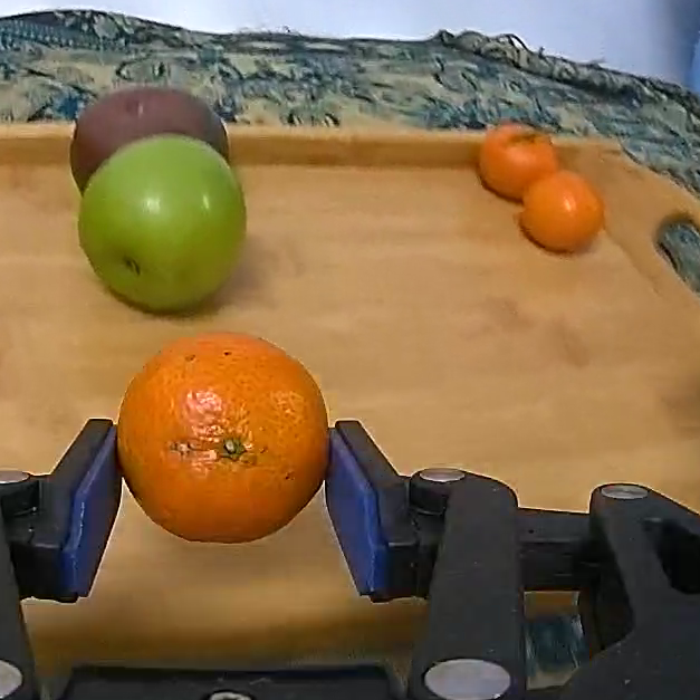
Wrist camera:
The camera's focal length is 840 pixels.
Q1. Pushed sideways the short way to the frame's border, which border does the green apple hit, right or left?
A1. left

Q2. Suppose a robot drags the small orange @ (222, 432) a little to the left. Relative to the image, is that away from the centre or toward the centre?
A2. away from the centre

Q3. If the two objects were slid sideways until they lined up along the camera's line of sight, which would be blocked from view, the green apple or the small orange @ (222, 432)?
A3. the green apple

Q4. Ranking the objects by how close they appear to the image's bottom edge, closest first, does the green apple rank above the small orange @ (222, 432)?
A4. no

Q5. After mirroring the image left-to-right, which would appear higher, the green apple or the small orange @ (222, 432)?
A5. the green apple

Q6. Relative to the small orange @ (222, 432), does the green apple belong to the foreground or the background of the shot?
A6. the background

